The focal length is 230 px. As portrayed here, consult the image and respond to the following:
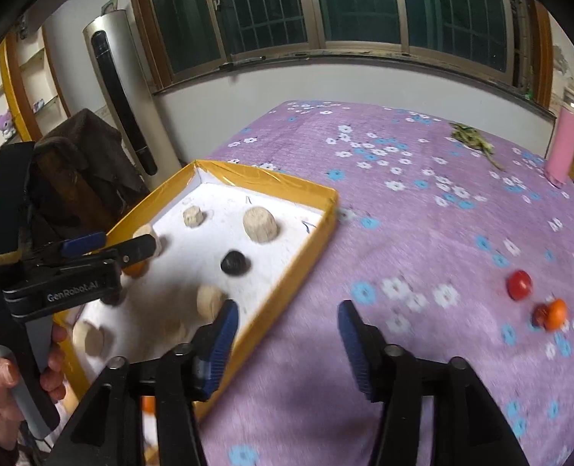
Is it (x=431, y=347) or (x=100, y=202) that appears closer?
(x=431, y=347)

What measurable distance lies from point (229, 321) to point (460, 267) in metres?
0.22

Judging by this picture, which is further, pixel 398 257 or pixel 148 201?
pixel 148 201

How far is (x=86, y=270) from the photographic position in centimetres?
9.0

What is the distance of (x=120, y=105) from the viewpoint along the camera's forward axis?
1.16 m

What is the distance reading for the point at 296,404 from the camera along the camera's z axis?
13.6 centimetres

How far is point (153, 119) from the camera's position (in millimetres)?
1457

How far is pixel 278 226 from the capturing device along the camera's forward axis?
0.26 metres

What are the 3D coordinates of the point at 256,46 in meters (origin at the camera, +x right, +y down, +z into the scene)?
(-0.195, -1.229, 1.160)

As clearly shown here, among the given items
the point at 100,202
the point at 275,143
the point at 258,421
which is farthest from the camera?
the point at 100,202

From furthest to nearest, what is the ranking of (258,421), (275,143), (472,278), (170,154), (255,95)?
(170,154)
(255,95)
(275,143)
(472,278)
(258,421)

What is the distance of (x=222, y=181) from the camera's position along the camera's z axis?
0.32 metres

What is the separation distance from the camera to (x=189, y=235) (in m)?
0.27

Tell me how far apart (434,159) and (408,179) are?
9.5 cm

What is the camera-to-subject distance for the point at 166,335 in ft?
0.57

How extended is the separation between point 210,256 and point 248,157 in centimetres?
21.4

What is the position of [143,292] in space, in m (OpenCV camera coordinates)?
(-0.161, 0.064, 0.220)

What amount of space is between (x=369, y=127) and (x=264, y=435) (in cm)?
50.1

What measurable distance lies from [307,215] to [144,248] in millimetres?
178

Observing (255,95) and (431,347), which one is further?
(255,95)

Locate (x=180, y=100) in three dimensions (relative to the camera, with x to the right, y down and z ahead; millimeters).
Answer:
(-820, -1044, 1476)

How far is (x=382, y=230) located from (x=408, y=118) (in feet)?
1.26

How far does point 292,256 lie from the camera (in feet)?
0.76
